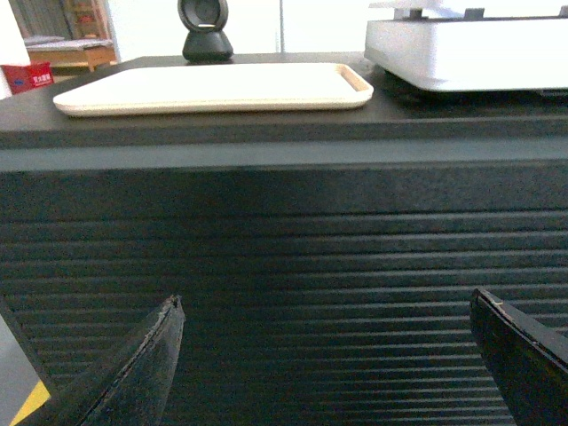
How far should the end effector advance along its axis to be level with the scale seen at (440,44)?
Answer: It's 25.7 centimetres.
How far above or below the gripper's pointing line is the scale seen at (440,44) in the wrist camera image?
Answer: The scale seen at (440,44) is 4.6 centimetres up.
Left or right of the claw is the scale seen at (440,44)?
Answer: Looks like right.
